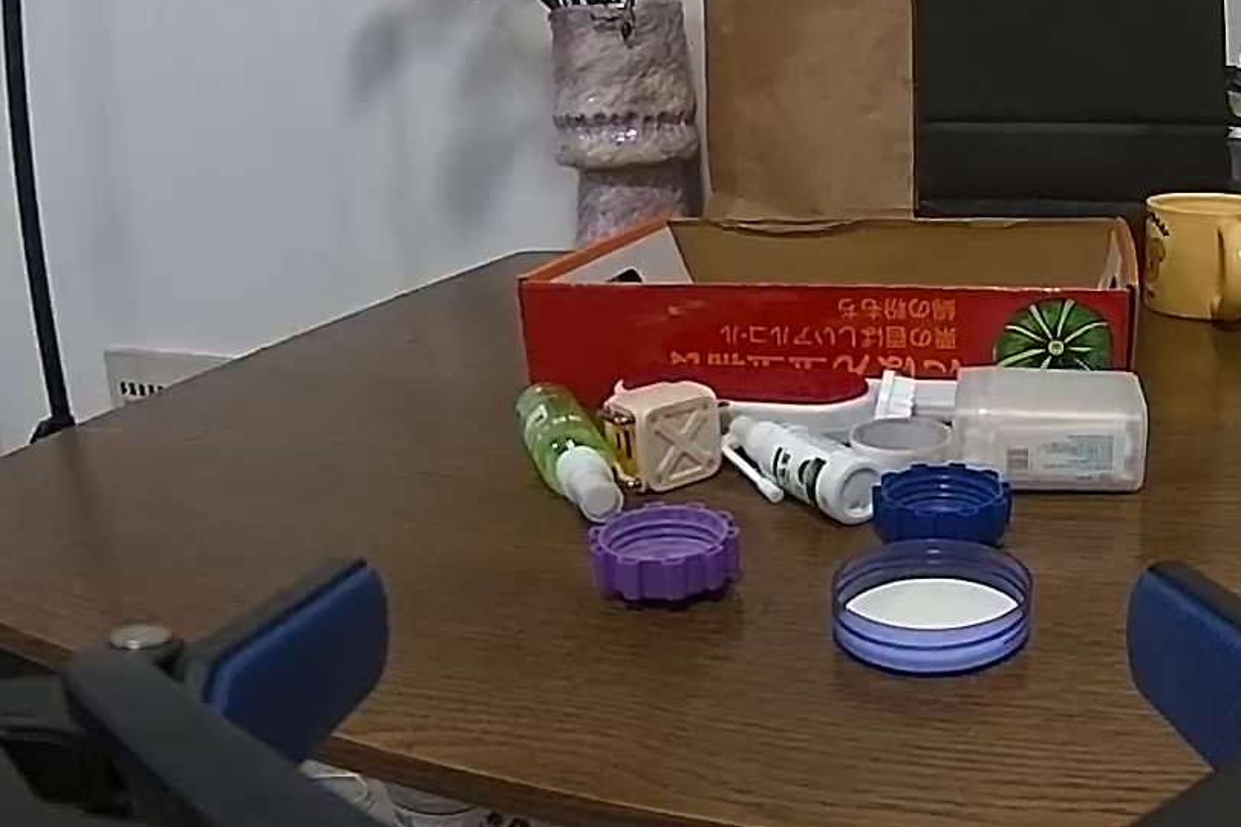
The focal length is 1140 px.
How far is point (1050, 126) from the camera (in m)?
0.883
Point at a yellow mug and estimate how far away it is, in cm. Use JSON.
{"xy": [1205, 256], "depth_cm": 73.4}
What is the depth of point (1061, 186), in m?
0.889
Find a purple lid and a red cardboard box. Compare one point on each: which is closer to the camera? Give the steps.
Purple lid: at (669, 547), depth ≈ 40.1 cm
Red cardboard box: at (755, 311), depth ≈ 58.7 cm
Comparison: 40.1 < 58.7
Closer: purple lid
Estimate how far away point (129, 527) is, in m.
0.466
